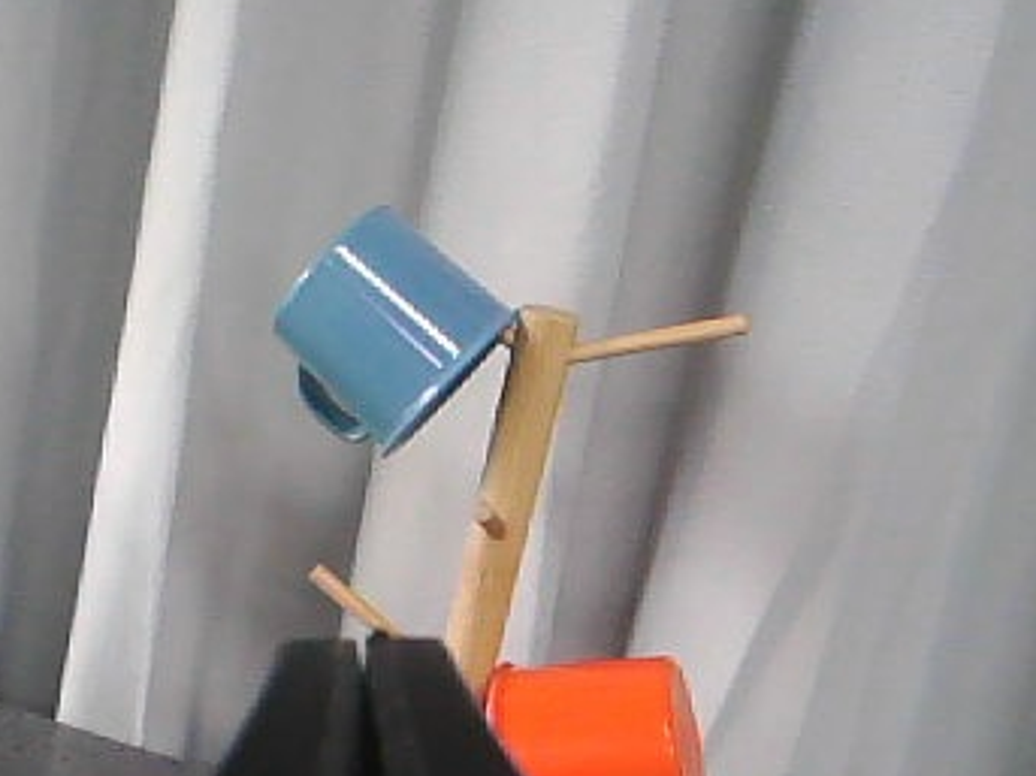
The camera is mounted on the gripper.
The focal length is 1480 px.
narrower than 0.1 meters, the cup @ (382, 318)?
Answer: yes
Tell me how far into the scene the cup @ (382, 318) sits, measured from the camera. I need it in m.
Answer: ~0.531 meters
